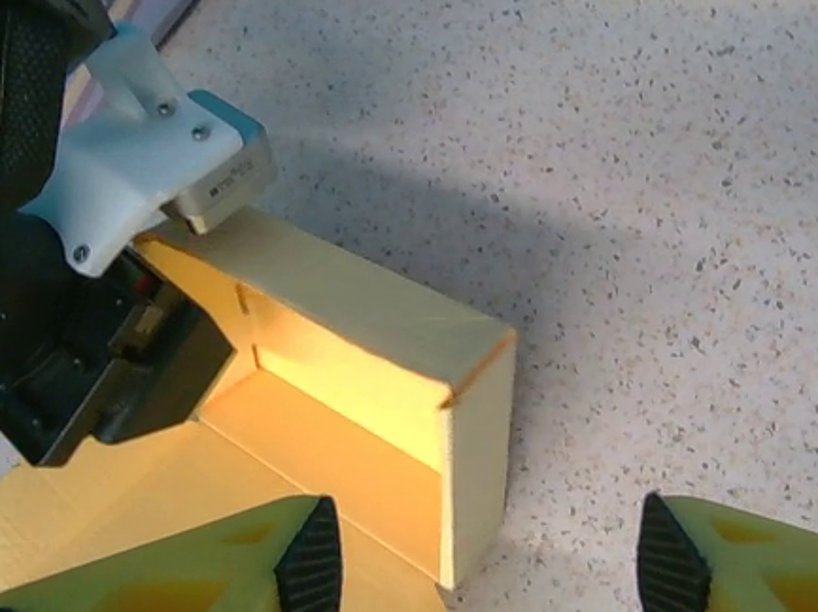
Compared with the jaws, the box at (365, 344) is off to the left.
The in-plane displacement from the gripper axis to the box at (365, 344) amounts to 1.5 in left and 2.2 in down.
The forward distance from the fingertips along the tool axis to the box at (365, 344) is 5.1 in.
